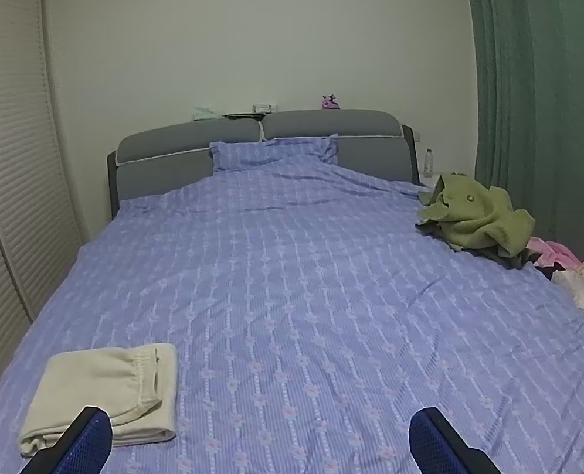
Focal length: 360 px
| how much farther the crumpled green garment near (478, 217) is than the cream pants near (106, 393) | 0.60 m. |
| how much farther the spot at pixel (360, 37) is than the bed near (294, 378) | 1.45 m. |
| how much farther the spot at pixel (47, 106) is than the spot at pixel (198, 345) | 1.11 m. |
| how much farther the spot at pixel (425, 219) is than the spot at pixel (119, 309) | 0.45 m. |
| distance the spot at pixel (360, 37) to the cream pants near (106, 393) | 2.41 m. |
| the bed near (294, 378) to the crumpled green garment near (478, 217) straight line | 0.94 m. |
